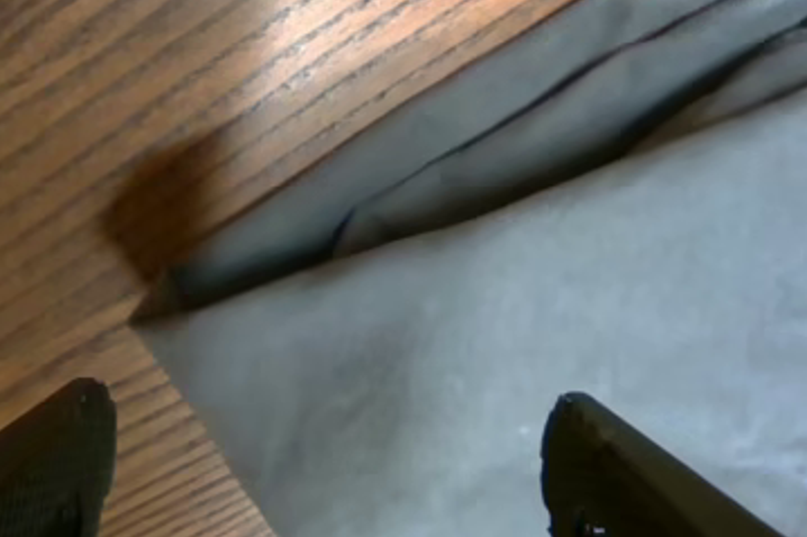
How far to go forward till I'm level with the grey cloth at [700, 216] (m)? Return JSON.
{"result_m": 0.098}
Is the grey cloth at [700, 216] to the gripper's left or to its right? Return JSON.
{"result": "right"}
